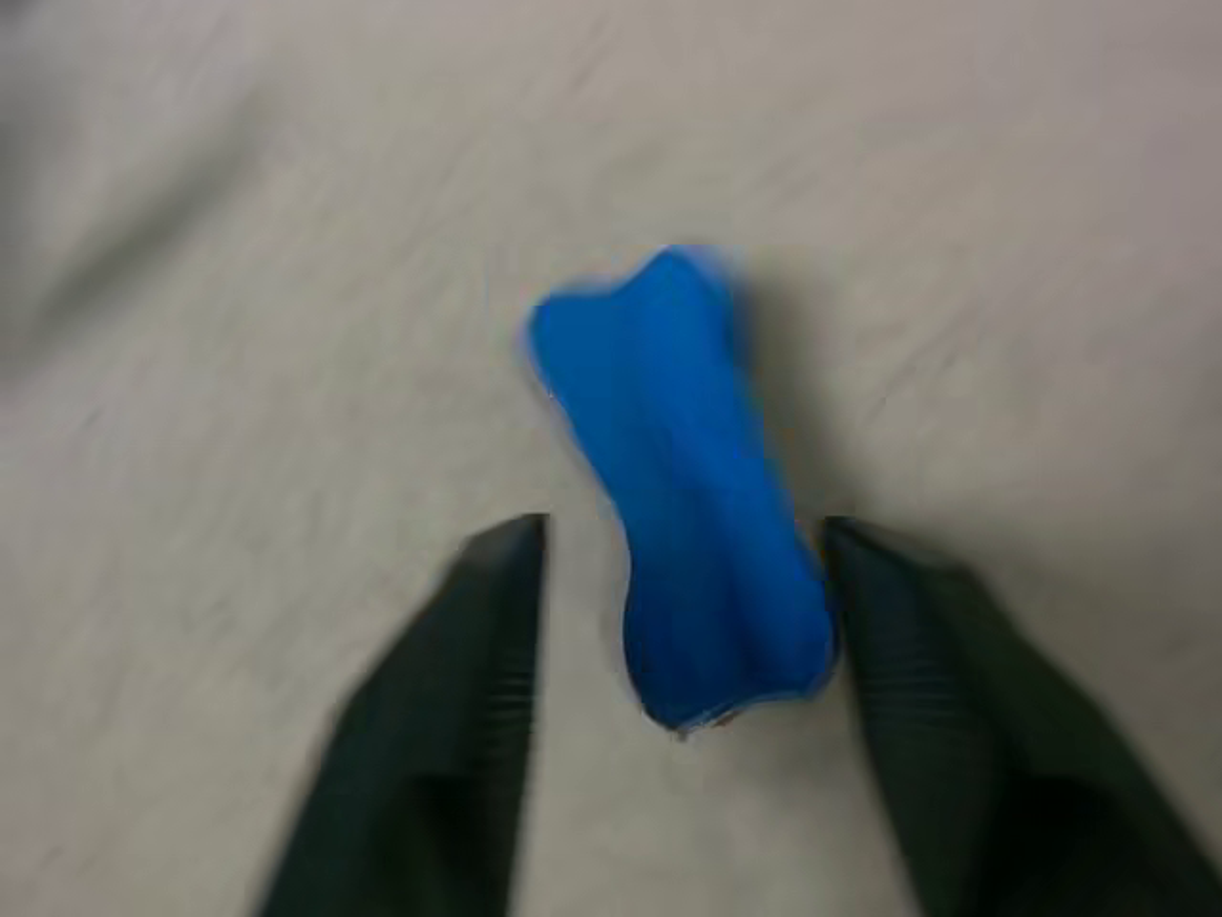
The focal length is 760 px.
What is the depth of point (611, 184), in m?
0.164
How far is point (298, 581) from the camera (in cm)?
15.4
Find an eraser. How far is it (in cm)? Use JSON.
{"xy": [678, 518], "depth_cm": 11.1}
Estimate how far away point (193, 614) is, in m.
0.156
